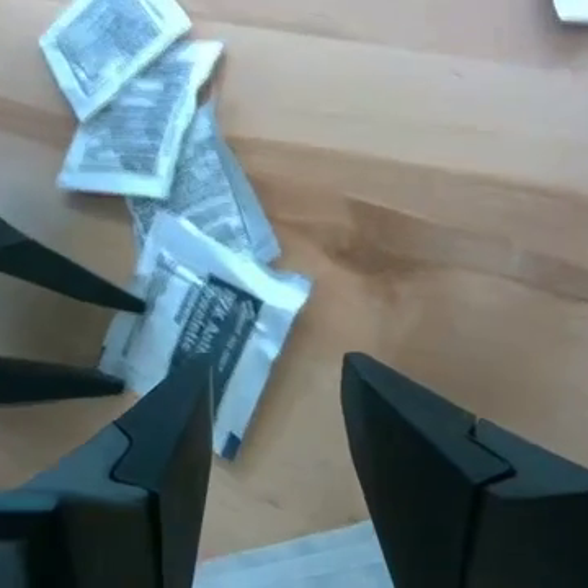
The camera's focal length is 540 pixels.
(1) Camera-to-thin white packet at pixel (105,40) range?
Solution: About 18.9 cm
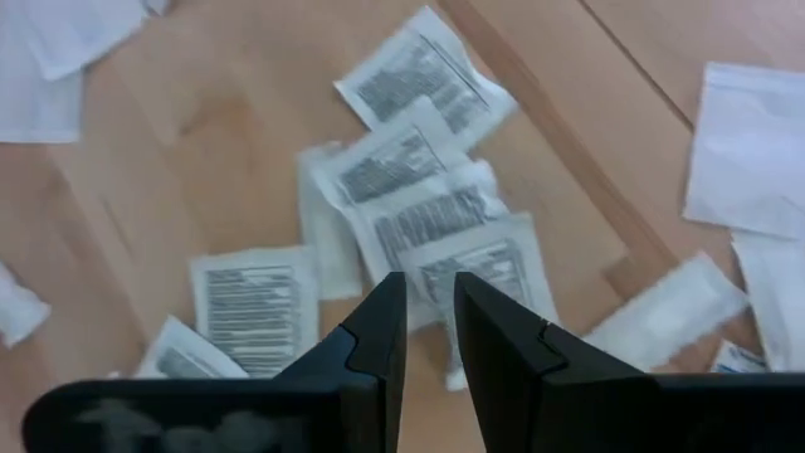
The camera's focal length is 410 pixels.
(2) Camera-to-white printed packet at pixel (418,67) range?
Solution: About 16.3 cm
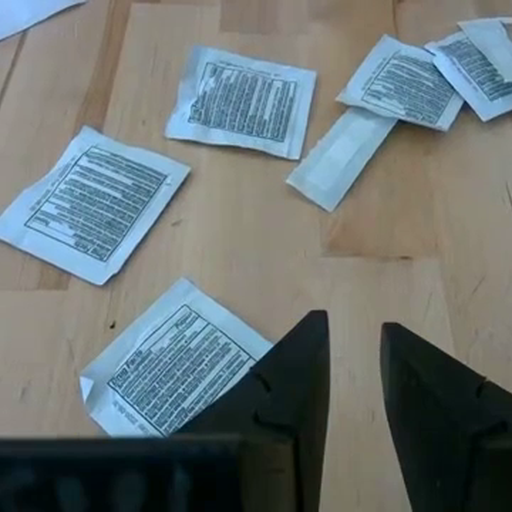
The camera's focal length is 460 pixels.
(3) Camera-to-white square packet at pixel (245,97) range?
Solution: About 19.6 cm
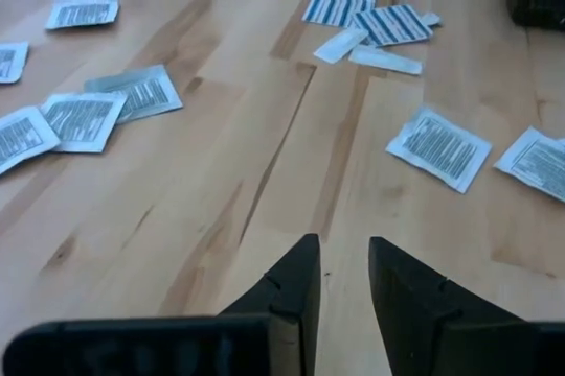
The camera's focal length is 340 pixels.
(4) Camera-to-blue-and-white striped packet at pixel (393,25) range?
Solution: About 31.5 cm
